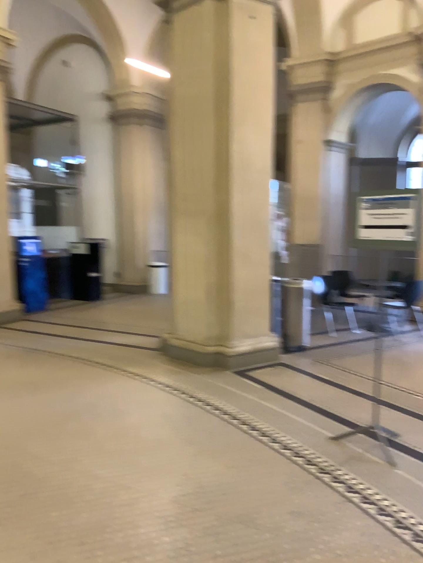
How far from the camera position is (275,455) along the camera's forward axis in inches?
127

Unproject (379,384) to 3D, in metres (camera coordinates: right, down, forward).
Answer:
(1.63, 1.07, 4.58)

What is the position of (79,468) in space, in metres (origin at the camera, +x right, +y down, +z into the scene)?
(-0.85, 1.25, 3.04)

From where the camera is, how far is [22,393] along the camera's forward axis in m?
4.37

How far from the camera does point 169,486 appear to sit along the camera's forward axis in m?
2.84

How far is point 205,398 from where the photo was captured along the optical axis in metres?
4.29

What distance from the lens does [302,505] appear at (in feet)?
8.68

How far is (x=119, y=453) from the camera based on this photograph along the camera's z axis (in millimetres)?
3242

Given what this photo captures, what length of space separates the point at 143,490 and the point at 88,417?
1.21m

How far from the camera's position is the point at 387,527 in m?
2.45

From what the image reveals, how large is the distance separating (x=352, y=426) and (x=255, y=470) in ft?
3.46

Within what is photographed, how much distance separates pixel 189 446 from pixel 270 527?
1002mm

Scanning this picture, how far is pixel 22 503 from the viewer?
105 inches

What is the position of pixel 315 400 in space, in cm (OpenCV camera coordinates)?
(93, 112, 422)

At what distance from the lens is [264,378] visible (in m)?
4.84
